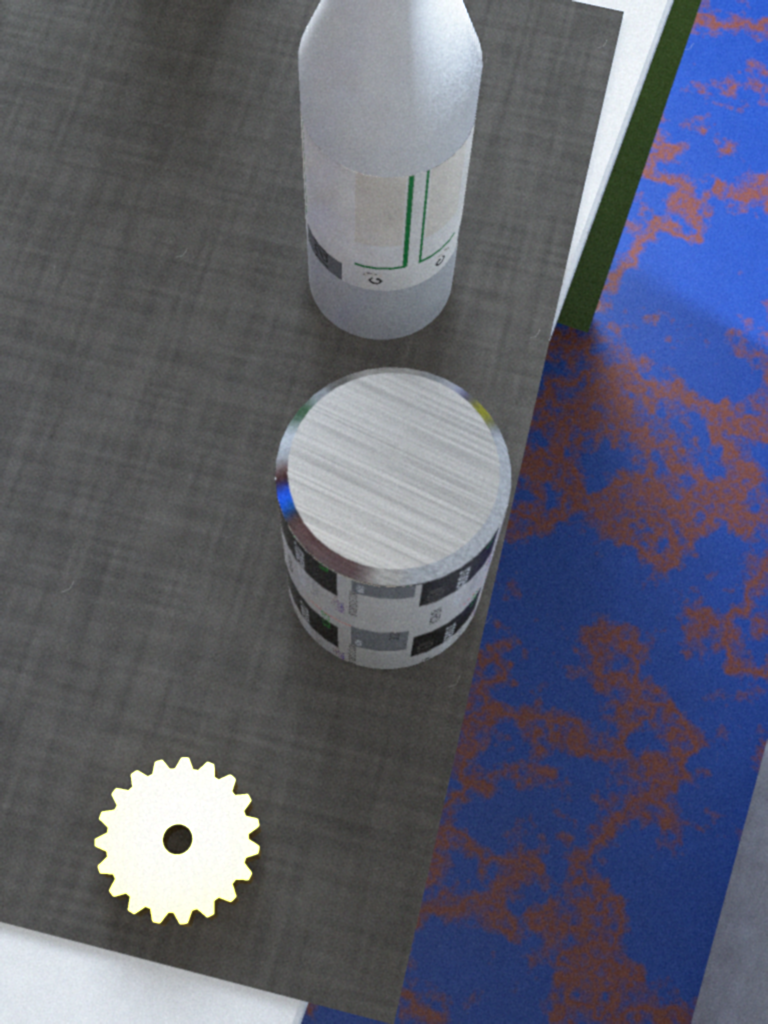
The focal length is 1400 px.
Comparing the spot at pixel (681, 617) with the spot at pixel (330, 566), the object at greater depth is the spot at pixel (681, 617).
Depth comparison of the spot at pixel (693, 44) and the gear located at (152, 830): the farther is the spot at pixel (693, 44).
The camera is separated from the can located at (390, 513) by seventeen inches.
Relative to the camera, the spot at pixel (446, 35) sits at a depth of seventeen inches.
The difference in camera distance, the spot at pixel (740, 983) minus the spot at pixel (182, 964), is twenty-six inches.
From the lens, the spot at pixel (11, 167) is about twenty-four inches away.
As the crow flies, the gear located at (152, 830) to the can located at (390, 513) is six inches.
